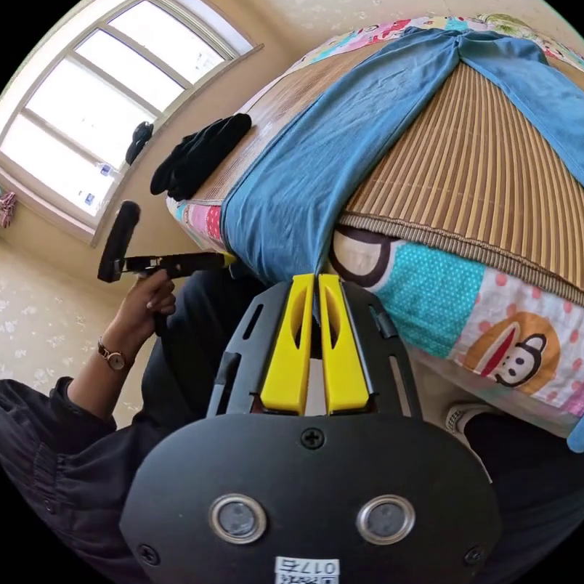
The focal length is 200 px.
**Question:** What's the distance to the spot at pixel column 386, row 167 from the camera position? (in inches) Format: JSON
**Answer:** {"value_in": 6}

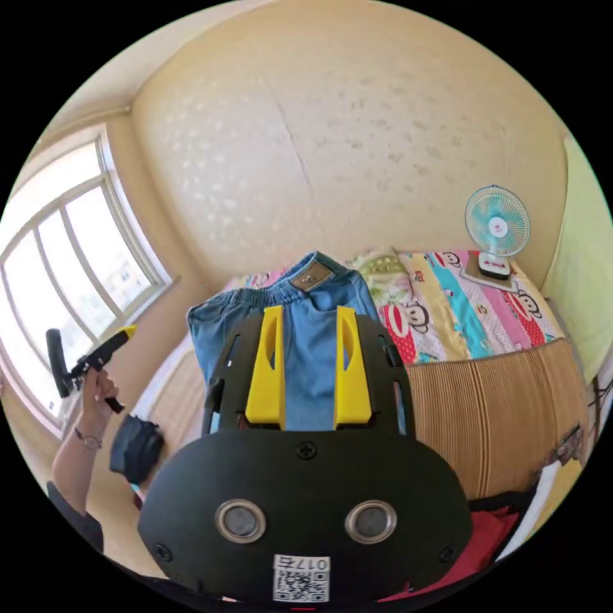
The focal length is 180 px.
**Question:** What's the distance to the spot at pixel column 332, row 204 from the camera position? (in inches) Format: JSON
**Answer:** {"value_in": 36}

